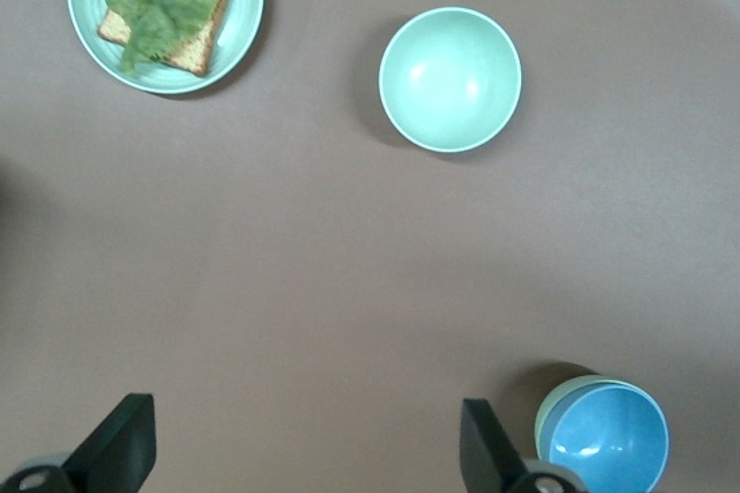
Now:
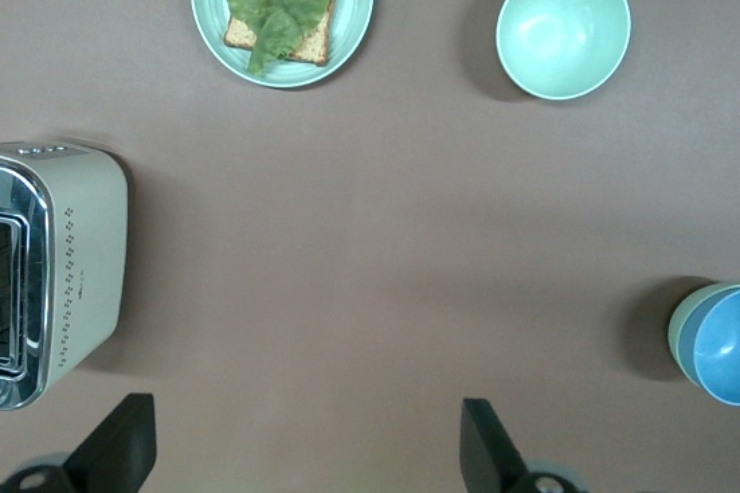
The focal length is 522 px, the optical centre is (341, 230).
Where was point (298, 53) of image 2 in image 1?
[174, 58]
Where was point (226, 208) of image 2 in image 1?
[80, 213]
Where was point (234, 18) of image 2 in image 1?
[111, 10]
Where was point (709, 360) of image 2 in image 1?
[571, 457]
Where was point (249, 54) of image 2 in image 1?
[122, 50]
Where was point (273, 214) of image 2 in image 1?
[130, 226]
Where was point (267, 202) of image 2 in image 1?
[126, 213]
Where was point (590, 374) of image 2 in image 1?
[451, 454]
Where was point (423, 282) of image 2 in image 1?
[282, 326]
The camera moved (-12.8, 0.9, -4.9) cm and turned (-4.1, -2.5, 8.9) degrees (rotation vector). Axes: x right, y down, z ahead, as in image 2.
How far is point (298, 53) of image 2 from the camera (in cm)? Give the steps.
In image 1: (174, 58)
Lens distortion: small
Without the rotation = (174, 58) rotated by (4.1, 2.5, -8.9) degrees = (167, 45)
Disparity in x = 167 - 298 = -131 px
Pixels from centre = 167 - 341 = -174 px
Depth = (focal length × move right - pixels from centre × move ahead) / disparity = (522 × (-12.8) - (-174) × (-4.9)) / (-131) = (-6681.6 - 852.6) / (-131) = -7534.2 / (-131) = 57.5 cm
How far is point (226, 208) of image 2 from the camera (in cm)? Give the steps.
In image 1: (80, 213)
Lens distortion: small
Without the rotation = (80, 213) rotated by (4.1, 2.5, -8.9) degrees = (105, 215)
Disparity in x = 105 - 226 = -121 px
Pixels from centre = 105 - 341 = -236 px
Depth = (focal length × move right - pixels from centre × move ahead) / disparity = (522 × (-12.8) - (-236) × (-4.9)) / (-121) = (-6681.6 - 1156.4) / (-121) = -7838 / (-121) = 64.8 cm
